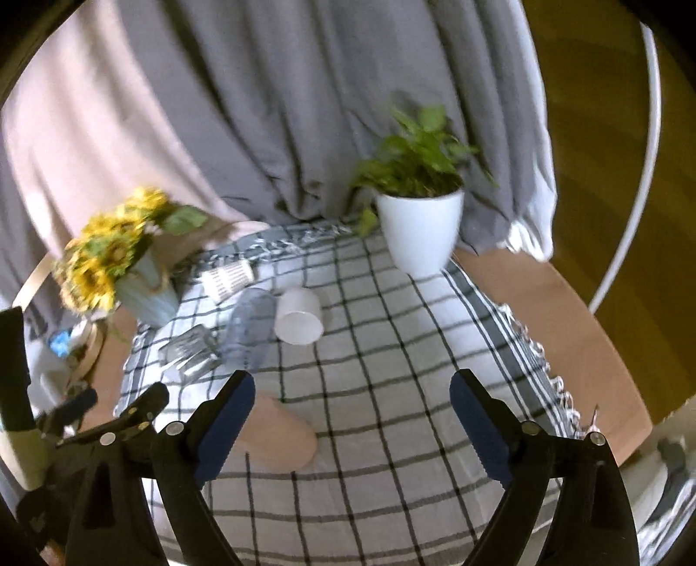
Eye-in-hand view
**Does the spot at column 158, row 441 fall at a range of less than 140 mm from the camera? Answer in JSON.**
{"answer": true}

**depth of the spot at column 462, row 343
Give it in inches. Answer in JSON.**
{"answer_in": 13.9}

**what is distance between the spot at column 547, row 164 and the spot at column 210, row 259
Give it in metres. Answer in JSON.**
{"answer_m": 0.727}

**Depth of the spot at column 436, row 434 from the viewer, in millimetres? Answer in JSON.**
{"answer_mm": 274}

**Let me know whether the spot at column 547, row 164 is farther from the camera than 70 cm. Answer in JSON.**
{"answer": false}

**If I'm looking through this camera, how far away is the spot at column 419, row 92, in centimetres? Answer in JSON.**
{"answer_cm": 33.0}

